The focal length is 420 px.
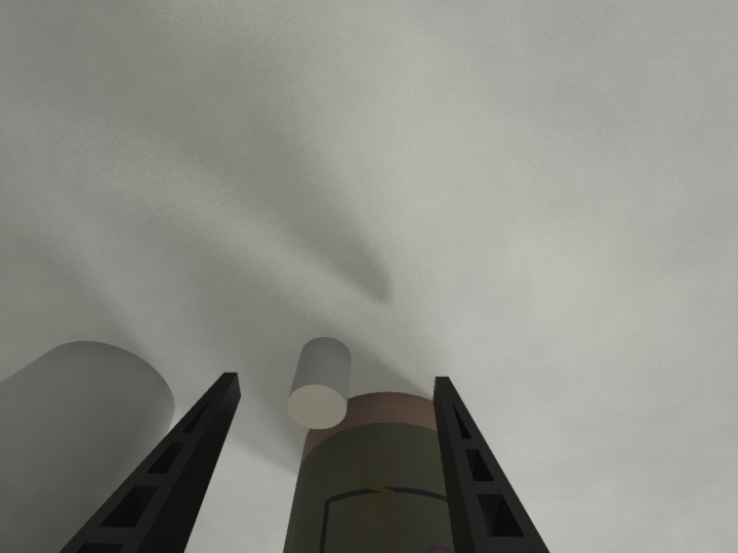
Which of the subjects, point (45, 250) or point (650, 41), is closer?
point (650, 41)

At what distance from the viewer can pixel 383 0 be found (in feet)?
0.328

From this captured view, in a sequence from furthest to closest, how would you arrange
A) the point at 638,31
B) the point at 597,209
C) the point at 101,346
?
the point at 101,346 → the point at 597,209 → the point at 638,31

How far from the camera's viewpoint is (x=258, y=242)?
5.07 inches

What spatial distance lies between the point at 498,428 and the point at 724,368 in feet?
0.266

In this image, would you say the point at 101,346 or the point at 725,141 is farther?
the point at 101,346

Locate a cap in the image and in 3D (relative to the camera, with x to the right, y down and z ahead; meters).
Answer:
[321, 384], at (-0.014, 0.032, 0.123)

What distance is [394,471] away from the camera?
0.124 metres

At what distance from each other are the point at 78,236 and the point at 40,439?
0.194 ft

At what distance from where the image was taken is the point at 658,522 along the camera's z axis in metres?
0.186

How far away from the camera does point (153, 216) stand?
12.6 cm

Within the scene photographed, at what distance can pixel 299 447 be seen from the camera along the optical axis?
0.169 m

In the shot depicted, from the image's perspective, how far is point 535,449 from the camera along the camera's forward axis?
167mm

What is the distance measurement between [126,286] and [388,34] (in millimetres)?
111

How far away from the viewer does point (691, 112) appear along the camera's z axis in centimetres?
11.0

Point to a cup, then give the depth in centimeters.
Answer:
(73, 438), 11.3 centimeters

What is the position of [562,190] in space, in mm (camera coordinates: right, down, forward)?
(56, -25, 120)

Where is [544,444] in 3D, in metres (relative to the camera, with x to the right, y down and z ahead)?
(0.070, 0.067, 0.166)

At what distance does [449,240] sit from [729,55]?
82mm
